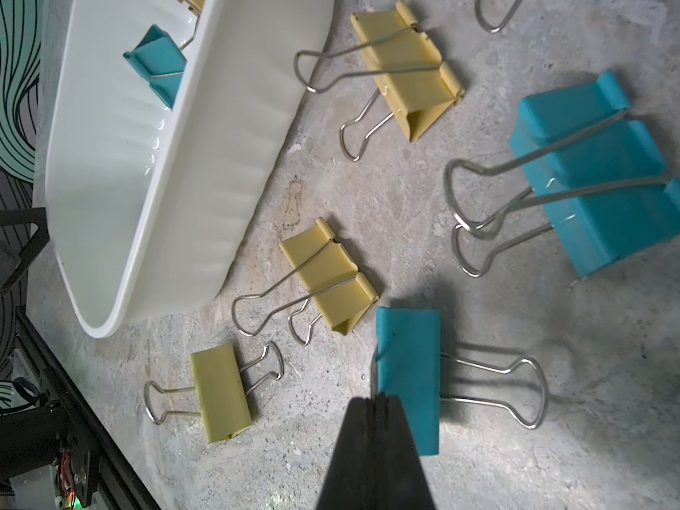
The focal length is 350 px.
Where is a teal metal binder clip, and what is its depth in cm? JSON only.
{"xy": [407, 355], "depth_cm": 13.1}
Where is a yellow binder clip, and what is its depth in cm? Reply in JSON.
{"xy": [324, 266], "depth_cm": 16.6}
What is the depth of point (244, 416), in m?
0.209
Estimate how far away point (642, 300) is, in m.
0.108
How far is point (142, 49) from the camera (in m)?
0.193
